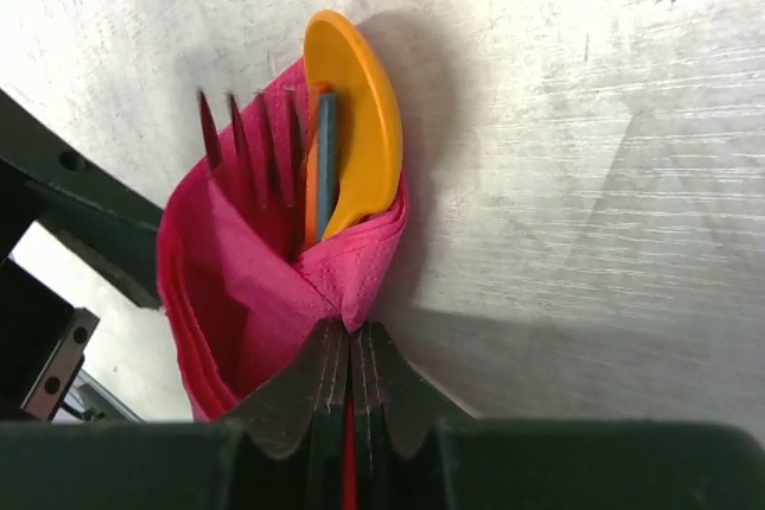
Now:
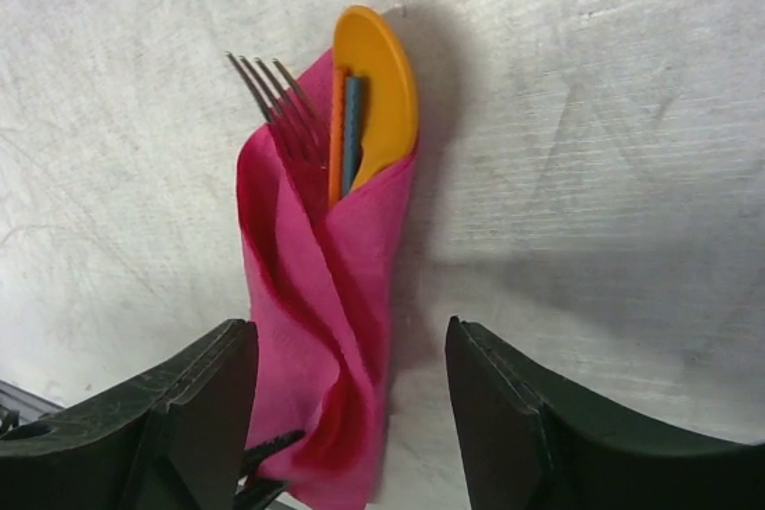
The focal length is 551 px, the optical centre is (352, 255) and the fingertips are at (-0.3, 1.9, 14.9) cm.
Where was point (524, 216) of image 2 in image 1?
[552, 287]
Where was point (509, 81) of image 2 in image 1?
[543, 97]
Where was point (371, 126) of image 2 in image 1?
[352, 156]
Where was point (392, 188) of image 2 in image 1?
[377, 245]
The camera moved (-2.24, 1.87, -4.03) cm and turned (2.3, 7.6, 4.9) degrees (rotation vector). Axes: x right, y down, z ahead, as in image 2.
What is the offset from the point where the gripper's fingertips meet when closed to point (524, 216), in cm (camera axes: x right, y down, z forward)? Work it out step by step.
Same point in image 1: (552, 287)
Lens distortion: small
Without the rotation = (552, 287) rotated by (-2.3, -7.6, -4.9) degrees = (476, 294)
Shift in y = 294 − 216 = 78 px
Pixels from centre = 294 − 255 = 39 px
Depth = (focal length × move down − pixels from centre × move ahead) / shift = (551 × 1.87 − 39 × (-4.03)) / 78 = (1030.37 − (-157.17)) / 78 = 1187.54 / 78 = 15.2 cm
Right of the camera = (x − centre x) × depth / focal length = (524 − 352) × 15.2 / 551 = 4.7 cm
Down from the camera = (y − centre y) × depth / focal length = (216 − 255) × 15.2 / 551 = -1.1 cm
From the fingertips = (right, down, depth) − fingertips = (4.7, -1.1, 15.2) − (-0.3, 1.9, 14.9) = (5.0, -3.0, 0.3) cm
Between the fingers? no
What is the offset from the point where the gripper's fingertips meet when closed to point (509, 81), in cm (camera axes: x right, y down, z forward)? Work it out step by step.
Same point in image 1: (543, 97)
Lens distortion: small
Without the rotation = (543, 97) rotated by (-2.3, -7.6, -4.9) degrees = (450, 114)
Shift in x = 450 − 509 = -59 px
Pixels from centre = 450 − 352 = 98 px
Depth = (focal length × move right − pixels from centre × move ahead) / shift = (551 × (-2.24) − 98 × (-4.03)) / (-59) = (-1234.24 − (-394.94)) / (-59) = -839.3 / (-59) = 14.2 cm
Right of the camera = (x − centre x) × depth / focal length = (509 − 352) × 14.2 / 551 = 4.0 cm
Down from the camera = (y − centre y) × depth / focal length = (81 − 255) × 14.2 / 551 = -4.5 cm
From the fingertips = (right, down, depth) − fingertips = (4.0, -4.5, 14.2) − (-0.3, 1.9, 14.9) = (4.3, -6.4, -0.7) cm
Between the fingers? no
